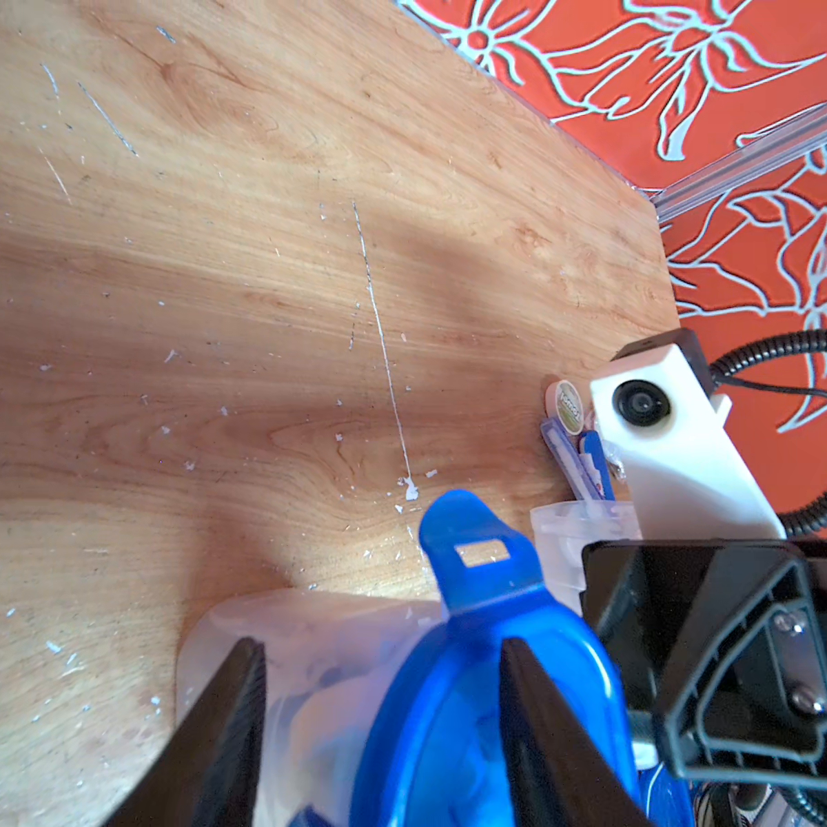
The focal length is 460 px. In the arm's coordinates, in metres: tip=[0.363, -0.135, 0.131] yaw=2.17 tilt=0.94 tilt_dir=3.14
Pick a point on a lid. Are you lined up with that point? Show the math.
Lid: at (442, 715)
Going straight down, the gripper lands at: (386, 662)
Error right in the image ≈ 0.007 m
Error up in the image ≈ -0.008 m
Image right, in the arm's axes = (cos(yaw), sin(yaw)) = (cos(2.17), sin(2.17)) = (-0.564, 0.826)
Image up, in the arm's axes = (-sin(yaw), cos(yaw)) = (-0.826, -0.564)
Move = error right × image right + error up × image up = 0.007 × (-0.564, 0.826) + (-0.008) × (-0.826, -0.564) = (0.003, 0.010) m
New position = tip + move = (0.363, -0.135) + (0.003, 0.010) = (0.366, -0.125) m
Length of the move = √(0.003² + 0.010²) = 0.010 m
Lined up (within 0.02 m)? 0.010 < 0.02, so yes
